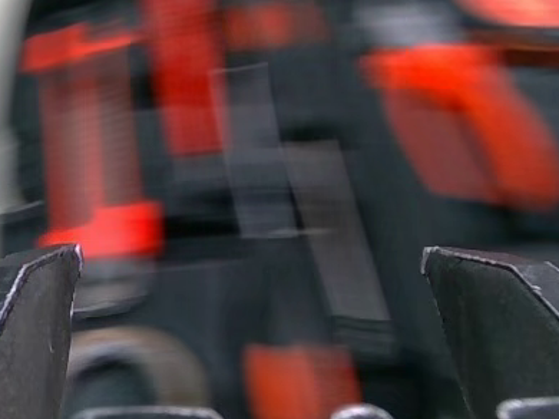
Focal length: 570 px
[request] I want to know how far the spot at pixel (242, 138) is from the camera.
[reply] About 220 millimetres.
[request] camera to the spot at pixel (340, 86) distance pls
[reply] About 238 millimetres.
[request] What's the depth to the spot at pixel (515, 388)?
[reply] About 77 millimetres.
